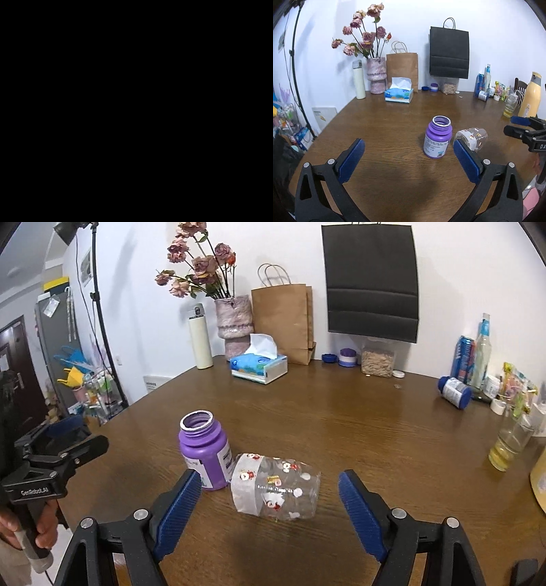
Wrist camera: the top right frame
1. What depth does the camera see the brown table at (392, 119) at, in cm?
40.7 cm.
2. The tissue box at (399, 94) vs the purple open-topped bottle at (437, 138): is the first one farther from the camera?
Yes.
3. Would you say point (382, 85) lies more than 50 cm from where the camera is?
Yes.
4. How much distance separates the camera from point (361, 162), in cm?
22.5 cm.
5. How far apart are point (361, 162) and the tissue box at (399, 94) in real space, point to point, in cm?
37.6 cm.
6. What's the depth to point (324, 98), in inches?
31.1 in.
